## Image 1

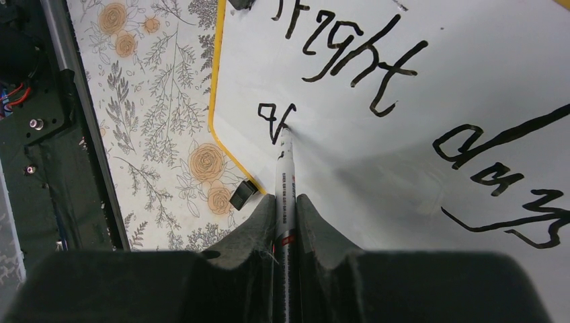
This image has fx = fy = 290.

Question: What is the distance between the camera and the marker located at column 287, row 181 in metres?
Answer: About 0.143 meters.

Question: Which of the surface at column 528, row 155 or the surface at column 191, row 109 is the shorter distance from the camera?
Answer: The surface at column 528, row 155.

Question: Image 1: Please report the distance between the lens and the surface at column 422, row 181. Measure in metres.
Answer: About 0.135 meters.

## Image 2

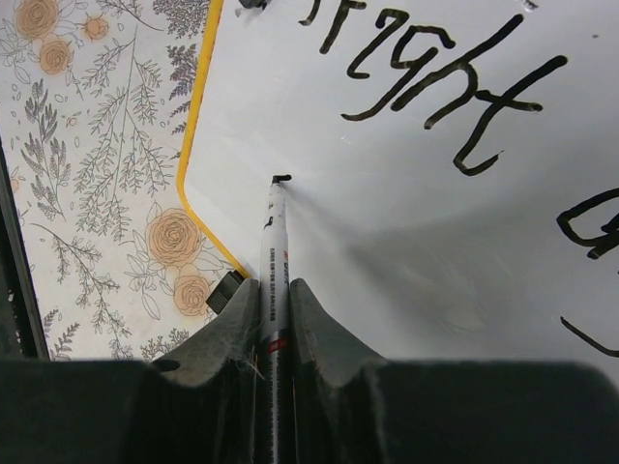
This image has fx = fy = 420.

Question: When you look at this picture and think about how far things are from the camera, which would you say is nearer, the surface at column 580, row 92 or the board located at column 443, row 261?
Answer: The surface at column 580, row 92.

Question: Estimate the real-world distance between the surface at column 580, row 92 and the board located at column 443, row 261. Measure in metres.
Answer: About 0.066 meters.

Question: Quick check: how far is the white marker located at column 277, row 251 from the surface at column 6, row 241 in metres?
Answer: About 0.260 meters.

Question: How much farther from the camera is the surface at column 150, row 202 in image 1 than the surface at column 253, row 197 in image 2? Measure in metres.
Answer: 0.106 meters.

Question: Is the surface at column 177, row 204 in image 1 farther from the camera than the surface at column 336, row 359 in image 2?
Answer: Yes.

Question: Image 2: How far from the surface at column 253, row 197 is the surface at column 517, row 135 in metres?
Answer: About 0.119 meters.

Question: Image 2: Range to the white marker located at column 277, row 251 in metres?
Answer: About 0.145 meters.

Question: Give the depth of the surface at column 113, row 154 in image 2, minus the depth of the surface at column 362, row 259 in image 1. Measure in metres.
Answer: 0.256 meters.

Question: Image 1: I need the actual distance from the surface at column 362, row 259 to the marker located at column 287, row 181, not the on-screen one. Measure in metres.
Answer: About 0.110 meters.

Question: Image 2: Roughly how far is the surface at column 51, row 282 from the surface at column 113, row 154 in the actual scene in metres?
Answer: About 0.102 meters.

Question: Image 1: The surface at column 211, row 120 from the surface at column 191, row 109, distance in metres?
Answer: About 0.062 meters.

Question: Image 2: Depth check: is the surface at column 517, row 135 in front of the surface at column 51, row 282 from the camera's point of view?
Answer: Yes.

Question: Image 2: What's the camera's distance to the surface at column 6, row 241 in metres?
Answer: About 0.292 meters.

